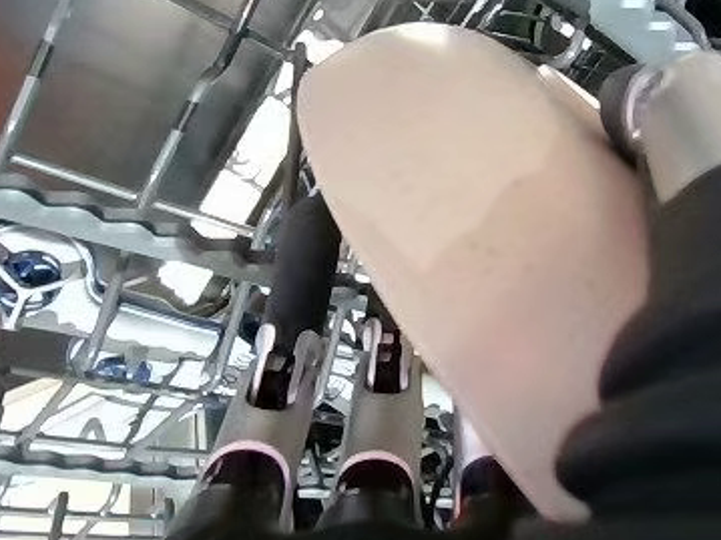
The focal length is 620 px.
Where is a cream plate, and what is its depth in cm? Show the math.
Location: (460, 237)
Edge pixels: (395, 321), (630, 173)
Size in pixels = sqrt((630 - 395)^2 + (321 - 173)^2) = 278 px
Real size ≈ 3.7 cm
Distance from the camera = focal length * real size / size in pixels = 620 * 3.7 / 278 = 8.3 cm
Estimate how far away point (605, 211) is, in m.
0.077
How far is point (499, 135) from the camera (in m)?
0.088
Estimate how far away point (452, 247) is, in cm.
8.0
